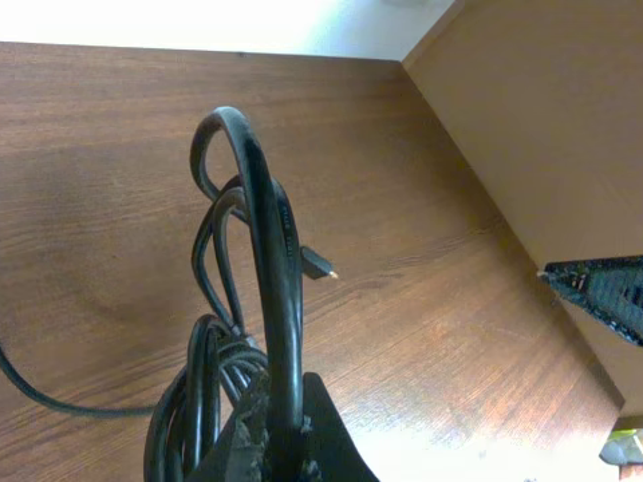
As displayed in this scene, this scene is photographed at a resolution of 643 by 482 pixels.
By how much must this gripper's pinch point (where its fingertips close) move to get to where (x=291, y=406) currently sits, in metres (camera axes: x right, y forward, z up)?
(0.002, -0.020, 0.005)

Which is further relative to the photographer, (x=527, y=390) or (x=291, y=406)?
(x=527, y=390)

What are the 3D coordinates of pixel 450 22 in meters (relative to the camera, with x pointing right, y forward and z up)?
(0.261, 0.895, 0.444)

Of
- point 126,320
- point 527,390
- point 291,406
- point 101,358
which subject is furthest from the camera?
point 527,390

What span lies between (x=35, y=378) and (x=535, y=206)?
33.14 inches

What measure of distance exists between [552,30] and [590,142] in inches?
8.05

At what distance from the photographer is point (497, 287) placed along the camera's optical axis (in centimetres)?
76.5

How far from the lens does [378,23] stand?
804 mm

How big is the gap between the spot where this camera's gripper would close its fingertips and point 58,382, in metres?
0.332

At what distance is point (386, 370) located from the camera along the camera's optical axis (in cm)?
54.2

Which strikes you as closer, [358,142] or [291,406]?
[291,406]

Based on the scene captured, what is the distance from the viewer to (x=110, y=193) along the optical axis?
17.50 inches

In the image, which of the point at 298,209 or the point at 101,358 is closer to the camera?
the point at 101,358

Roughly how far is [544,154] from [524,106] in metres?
0.097

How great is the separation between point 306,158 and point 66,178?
1.077ft

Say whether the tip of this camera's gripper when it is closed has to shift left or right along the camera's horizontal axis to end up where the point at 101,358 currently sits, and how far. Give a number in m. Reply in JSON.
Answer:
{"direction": "left", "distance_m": 0.186}

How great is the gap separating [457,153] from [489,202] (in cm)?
12.2

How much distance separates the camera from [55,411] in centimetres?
33.0

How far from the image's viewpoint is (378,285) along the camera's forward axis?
604mm

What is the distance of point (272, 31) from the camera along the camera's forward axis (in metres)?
0.673

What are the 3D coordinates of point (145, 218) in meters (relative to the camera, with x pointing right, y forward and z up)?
(-0.188, 0.453, 0.024)

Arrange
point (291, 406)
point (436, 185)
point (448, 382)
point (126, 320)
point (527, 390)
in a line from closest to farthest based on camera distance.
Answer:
point (291, 406), point (126, 320), point (448, 382), point (527, 390), point (436, 185)

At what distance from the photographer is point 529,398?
2.202ft

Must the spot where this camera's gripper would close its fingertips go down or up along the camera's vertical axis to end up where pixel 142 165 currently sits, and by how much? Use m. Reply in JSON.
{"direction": "up", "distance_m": 0.120}

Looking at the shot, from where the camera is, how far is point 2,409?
0.312m

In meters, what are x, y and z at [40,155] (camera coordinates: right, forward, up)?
(-0.284, 0.420, 0.086)

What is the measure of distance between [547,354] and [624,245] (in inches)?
8.90
